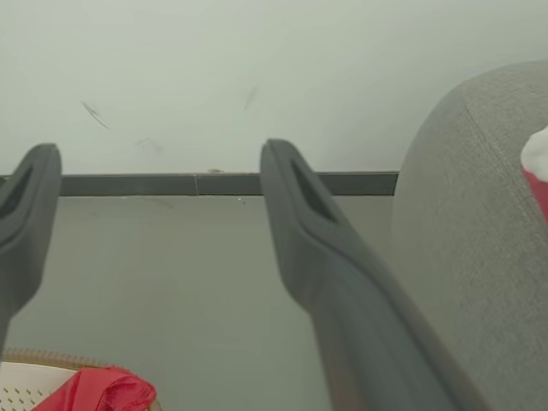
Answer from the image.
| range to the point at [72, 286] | 75.6 centimeters |
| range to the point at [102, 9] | 71.3 centimeters |
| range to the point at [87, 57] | 76.1 centimeters |
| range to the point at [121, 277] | 77.4 centimeters |
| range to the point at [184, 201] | 91.3 centimeters |
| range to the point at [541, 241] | 34.9 centimeters |
